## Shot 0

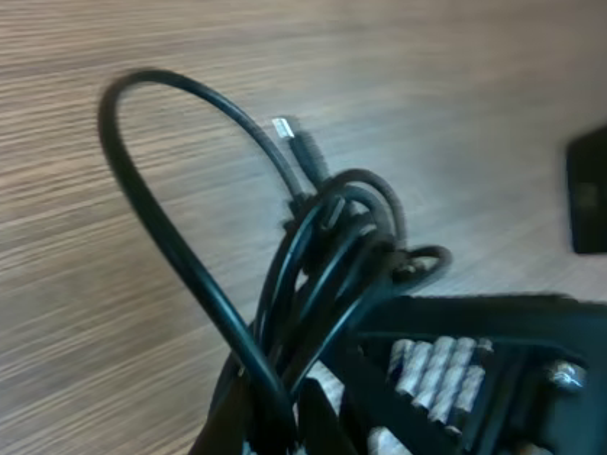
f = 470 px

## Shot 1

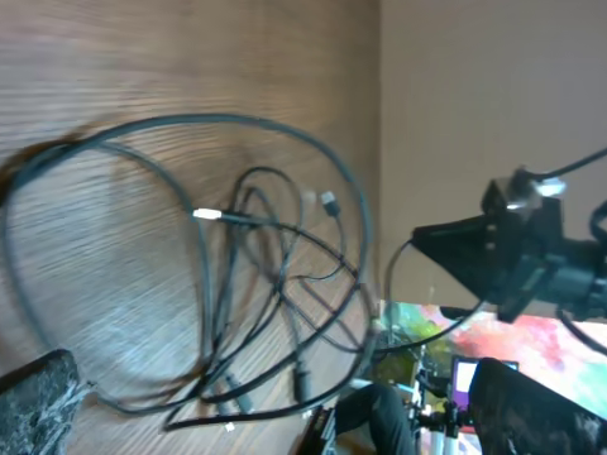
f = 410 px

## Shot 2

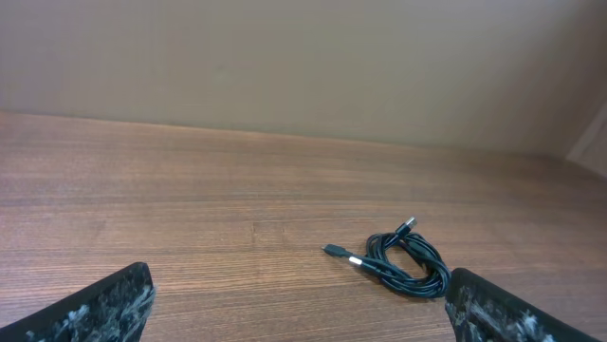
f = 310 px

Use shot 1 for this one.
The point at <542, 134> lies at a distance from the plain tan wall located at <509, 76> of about 10.8 cm.
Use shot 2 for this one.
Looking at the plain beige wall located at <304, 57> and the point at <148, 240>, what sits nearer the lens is the point at <148, 240>.
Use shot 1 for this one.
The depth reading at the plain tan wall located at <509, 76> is 67.2 cm.
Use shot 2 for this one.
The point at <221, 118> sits 60.5 cm from the camera.
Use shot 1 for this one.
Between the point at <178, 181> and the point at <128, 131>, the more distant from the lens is the point at <178, 181>.
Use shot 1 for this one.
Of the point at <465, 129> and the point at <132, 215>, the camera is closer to the point at <132, 215>.
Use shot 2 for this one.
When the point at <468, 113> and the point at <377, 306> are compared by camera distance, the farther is the point at <468, 113>.
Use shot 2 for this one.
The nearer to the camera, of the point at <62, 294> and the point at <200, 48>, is the point at <62, 294>.
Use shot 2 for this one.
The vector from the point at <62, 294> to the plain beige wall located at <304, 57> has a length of 49.7 cm.
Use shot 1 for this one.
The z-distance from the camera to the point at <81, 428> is 17.6 cm.
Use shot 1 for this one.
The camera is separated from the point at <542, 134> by 68.4 cm.
